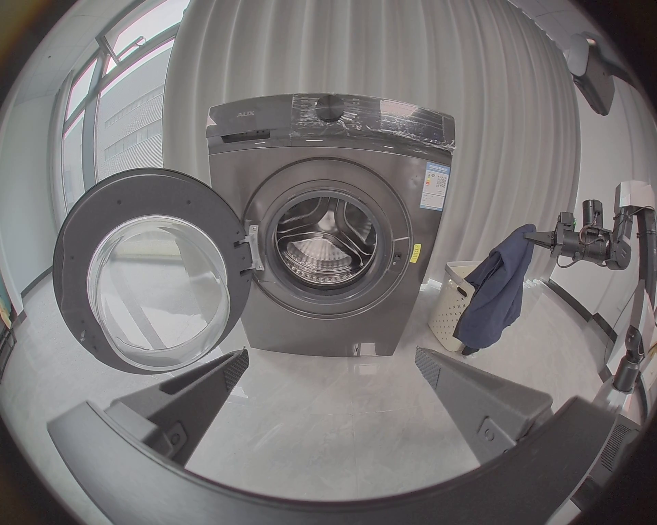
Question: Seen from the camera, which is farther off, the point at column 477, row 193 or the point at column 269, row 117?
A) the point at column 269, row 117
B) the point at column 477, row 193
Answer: B

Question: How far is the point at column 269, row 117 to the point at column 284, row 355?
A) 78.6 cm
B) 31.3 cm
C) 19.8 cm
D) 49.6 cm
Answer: A

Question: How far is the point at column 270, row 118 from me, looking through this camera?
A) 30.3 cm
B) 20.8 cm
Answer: A

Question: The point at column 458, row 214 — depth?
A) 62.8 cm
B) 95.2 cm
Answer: B

